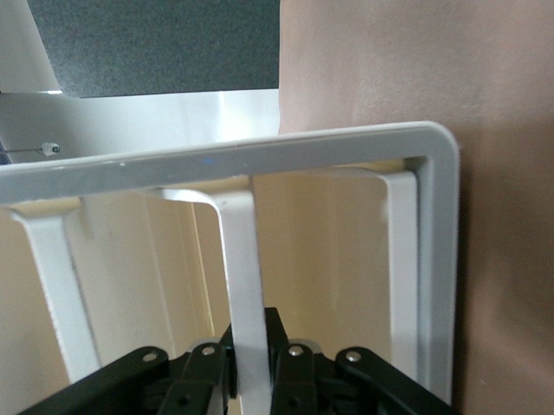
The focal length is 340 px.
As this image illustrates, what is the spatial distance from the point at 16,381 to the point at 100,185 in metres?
0.152

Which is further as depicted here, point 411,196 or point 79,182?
point 411,196

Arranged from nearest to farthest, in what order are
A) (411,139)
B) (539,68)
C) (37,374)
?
(539,68)
(411,139)
(37,374)

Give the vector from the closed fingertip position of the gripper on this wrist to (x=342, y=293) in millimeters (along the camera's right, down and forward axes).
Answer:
(61, 5, 109)

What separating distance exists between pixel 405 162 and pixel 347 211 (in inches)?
3.72

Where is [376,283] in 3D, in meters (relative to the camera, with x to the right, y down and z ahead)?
(0.050, 0.038, 0.175)

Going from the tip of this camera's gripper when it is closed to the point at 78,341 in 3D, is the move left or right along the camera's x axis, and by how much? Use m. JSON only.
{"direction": "left", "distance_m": 0.067}

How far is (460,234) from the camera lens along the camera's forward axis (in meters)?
0.142

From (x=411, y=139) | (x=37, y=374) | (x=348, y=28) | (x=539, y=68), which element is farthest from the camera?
(x=348, y=28)

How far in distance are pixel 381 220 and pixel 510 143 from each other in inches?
2.21

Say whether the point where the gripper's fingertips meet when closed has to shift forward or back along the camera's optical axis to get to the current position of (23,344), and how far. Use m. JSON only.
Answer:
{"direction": "forward", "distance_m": 0.022}

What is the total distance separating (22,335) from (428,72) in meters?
0.253

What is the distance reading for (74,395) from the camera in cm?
9.3

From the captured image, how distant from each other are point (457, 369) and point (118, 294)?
0.163 metres

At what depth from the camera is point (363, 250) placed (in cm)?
20.6

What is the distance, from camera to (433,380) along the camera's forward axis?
0.483 ft

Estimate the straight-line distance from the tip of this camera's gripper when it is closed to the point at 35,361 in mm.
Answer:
138

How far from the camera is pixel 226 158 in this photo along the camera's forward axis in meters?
0.112

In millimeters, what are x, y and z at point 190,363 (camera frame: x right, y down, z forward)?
(-30, 50, 110)

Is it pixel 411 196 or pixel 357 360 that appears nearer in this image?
pixel 357 360

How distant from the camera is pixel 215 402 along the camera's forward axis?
9.7 centimetres

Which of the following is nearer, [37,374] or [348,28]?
[37,374]

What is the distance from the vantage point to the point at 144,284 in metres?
0.205

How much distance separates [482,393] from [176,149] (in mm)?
155

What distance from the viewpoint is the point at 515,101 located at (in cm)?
10.9

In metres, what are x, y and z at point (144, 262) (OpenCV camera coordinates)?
(-0.084, 0.032, 0.207)

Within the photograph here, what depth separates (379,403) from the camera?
96 mm
